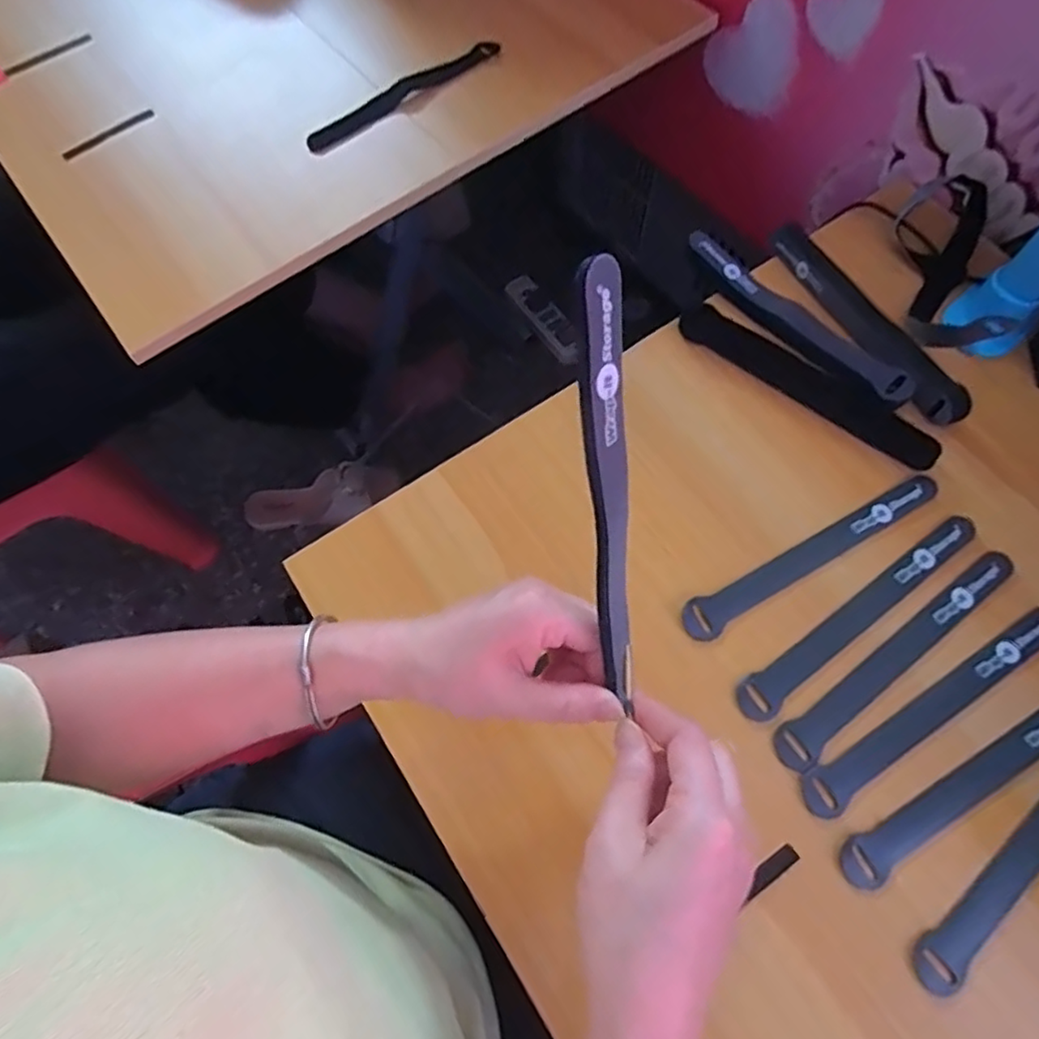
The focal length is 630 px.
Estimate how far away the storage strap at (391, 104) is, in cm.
54.0
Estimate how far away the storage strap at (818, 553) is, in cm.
40.5
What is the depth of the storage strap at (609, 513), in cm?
25.3
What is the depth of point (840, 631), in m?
0.39
